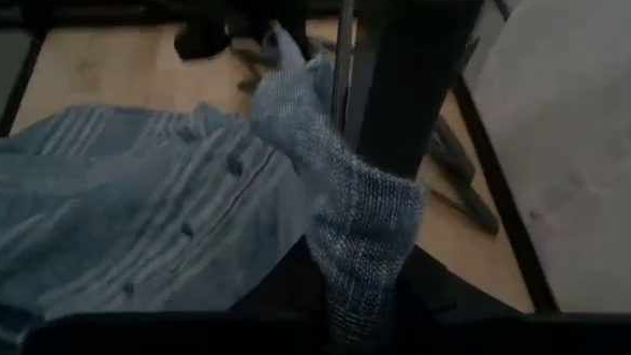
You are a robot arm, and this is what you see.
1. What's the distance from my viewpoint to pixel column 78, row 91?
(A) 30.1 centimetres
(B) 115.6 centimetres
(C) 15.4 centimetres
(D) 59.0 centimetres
(D)
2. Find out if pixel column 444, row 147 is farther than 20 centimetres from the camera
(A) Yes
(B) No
(A)
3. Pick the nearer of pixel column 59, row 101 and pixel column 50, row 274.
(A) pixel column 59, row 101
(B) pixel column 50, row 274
(B)
